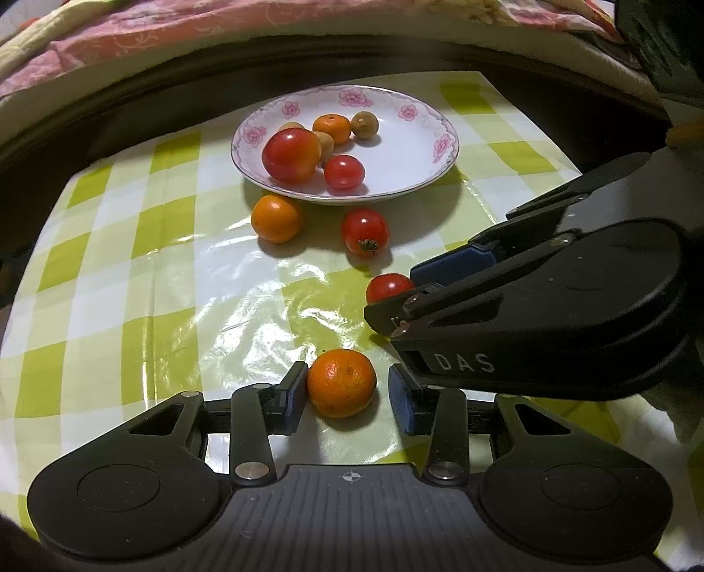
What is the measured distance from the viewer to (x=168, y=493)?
4.8cm

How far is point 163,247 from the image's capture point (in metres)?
0.22

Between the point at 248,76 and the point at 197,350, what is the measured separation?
293 mm

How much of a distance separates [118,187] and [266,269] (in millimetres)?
211

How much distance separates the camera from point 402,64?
12.09 inches

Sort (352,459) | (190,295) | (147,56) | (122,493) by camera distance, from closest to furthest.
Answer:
(122,493), (352,459), (190,295), (147,56)

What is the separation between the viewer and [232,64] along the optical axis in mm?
277

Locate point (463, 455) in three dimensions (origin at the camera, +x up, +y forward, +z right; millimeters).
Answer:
(-36, 66, 26)

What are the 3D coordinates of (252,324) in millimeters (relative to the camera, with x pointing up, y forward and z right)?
(-16, 185, -57)

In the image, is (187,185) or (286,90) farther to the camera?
(286,90)

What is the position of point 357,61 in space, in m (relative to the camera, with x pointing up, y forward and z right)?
(0.264, 0.299, 0.007)

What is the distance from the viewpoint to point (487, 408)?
94 mm

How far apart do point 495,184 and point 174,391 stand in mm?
287

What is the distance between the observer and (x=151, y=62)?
23.9 cm

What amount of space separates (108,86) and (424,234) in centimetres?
39.1

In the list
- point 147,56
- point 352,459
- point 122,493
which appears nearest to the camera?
point 122,493

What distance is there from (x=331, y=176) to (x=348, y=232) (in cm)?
5.6

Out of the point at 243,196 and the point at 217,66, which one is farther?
the point at 217,66

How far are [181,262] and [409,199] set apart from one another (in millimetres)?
174

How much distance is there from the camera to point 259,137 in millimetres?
258

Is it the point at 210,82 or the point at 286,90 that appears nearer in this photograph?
the point at 210,82

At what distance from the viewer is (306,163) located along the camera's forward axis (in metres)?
0.22

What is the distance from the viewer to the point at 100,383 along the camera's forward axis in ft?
0.51
